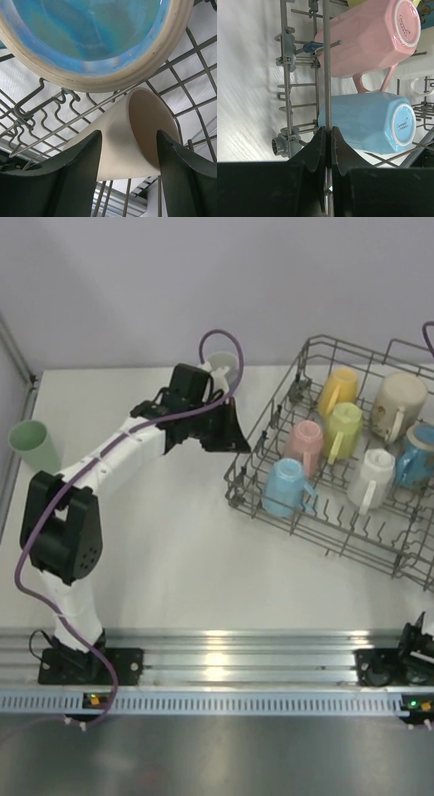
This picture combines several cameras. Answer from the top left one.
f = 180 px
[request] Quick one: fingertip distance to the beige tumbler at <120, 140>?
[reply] 9 mm
